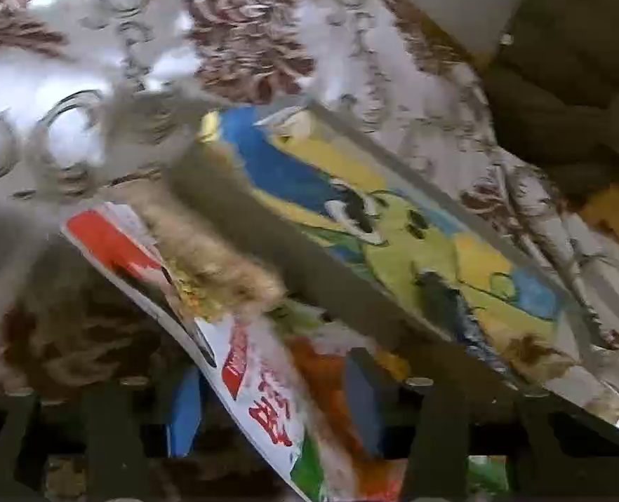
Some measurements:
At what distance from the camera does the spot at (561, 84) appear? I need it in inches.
roughly 30.2 inches
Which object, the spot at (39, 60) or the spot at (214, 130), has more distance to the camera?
the spot at (214, 130)
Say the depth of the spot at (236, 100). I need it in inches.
roughly 18.6 inches
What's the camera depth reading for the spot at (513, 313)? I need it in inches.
roughly 18.5 inches
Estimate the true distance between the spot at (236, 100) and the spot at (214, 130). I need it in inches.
roughly 6.9 inches
